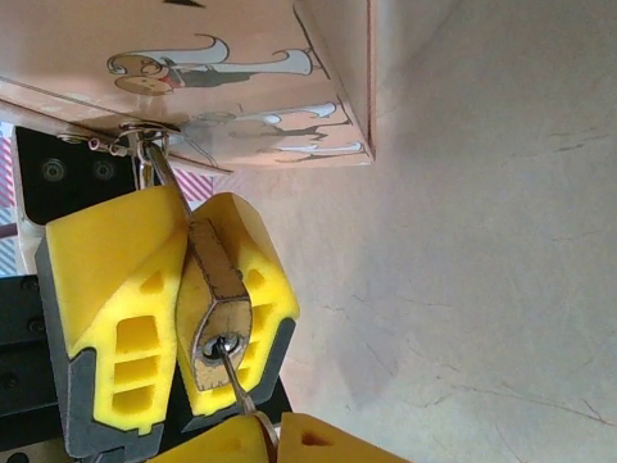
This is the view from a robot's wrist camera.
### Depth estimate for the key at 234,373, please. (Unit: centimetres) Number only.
11.1

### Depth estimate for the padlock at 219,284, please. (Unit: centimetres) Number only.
9.8

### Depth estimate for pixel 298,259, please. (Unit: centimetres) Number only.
36.9

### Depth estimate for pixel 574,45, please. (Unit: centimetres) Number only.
15.5

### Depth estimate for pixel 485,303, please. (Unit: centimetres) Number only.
19.3

